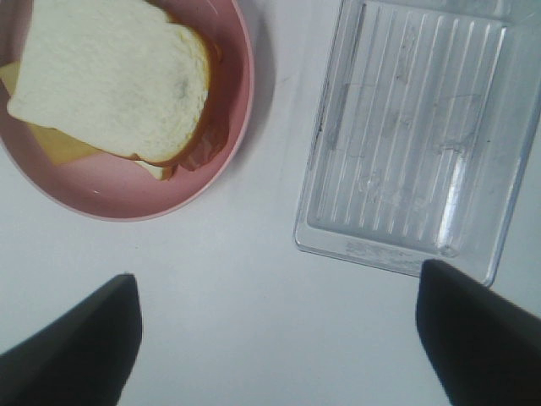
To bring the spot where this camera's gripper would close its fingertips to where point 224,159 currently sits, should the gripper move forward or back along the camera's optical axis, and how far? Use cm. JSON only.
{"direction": "forward", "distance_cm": 18.5}

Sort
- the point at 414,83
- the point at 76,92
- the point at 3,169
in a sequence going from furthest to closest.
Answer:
the point at 3,169
the point at 414,83
the point at 76,92

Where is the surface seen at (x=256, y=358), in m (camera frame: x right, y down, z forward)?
(-0.011, 0.141, 0.350)

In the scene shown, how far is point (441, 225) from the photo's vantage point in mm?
322

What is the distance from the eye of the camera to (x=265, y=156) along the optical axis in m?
0.33

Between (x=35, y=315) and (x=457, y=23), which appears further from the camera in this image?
(x=35, y=315)

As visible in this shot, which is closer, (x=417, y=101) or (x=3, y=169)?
(x=417, y=101)

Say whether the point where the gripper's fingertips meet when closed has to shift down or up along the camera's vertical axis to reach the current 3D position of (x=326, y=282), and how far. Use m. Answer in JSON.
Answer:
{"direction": "down", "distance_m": 0.045}

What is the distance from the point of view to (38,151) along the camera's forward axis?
0.34 m

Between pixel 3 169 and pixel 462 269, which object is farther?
pixel 3 169

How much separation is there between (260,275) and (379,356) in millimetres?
114

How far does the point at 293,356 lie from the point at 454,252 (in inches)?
5.95

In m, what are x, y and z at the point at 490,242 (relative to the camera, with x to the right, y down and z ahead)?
(0.164, 0.041, 0.318)

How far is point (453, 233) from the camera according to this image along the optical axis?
32.1 centimetres

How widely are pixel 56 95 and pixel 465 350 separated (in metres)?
0.29

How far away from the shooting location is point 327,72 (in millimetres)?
318

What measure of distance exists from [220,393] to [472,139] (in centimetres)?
28.5

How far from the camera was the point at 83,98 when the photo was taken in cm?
28.6

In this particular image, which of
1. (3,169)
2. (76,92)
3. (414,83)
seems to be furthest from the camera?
(3,169)

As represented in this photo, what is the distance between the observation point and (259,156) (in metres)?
0.33

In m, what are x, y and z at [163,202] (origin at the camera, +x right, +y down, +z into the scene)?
(-0.082, 0.012, 0.323)

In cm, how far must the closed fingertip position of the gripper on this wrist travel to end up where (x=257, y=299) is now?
23.2

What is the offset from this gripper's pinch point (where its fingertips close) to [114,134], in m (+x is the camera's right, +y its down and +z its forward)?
(-0.105, -0.067, 0.167)

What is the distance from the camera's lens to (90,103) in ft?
0.94

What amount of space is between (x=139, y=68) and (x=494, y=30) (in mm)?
246

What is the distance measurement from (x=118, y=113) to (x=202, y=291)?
15.7 centimetres

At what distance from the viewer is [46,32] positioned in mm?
283
